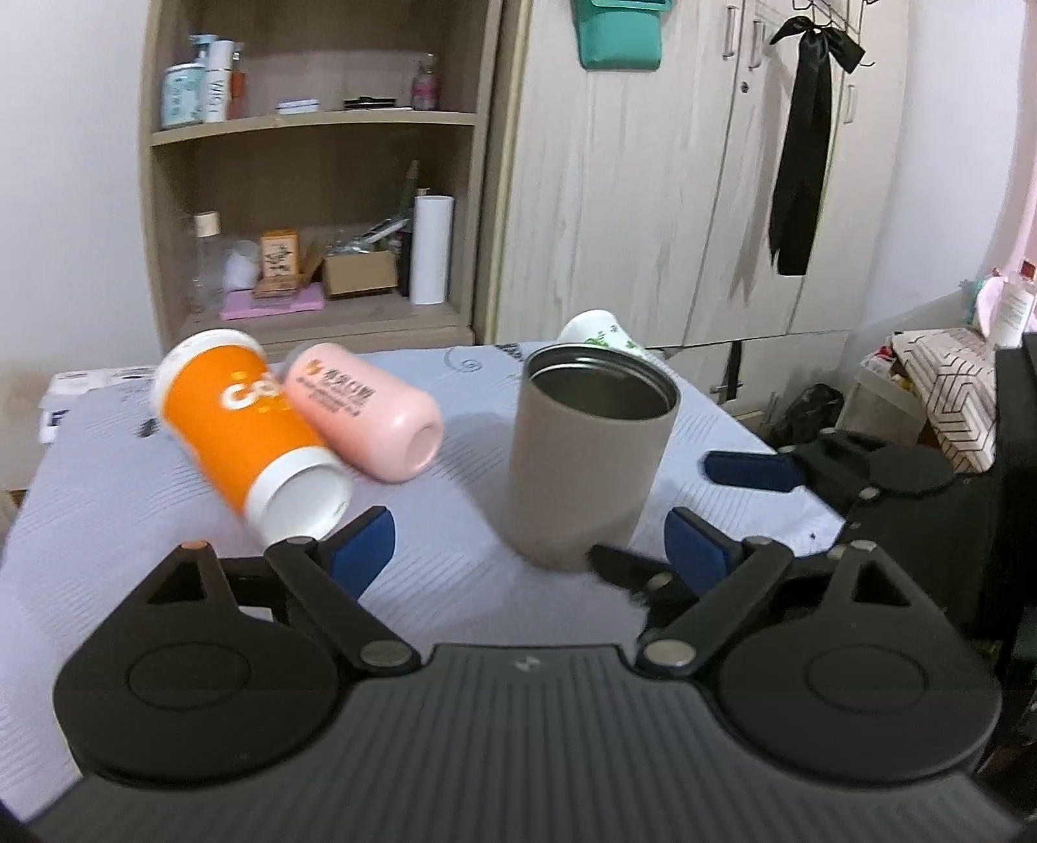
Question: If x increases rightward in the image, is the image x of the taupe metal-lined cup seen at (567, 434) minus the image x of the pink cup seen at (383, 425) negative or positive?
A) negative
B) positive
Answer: B) positive

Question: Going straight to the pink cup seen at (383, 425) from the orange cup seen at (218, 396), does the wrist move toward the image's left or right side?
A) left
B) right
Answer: B) right

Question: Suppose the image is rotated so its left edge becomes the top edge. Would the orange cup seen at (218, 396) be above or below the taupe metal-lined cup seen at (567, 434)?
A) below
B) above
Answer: B) above

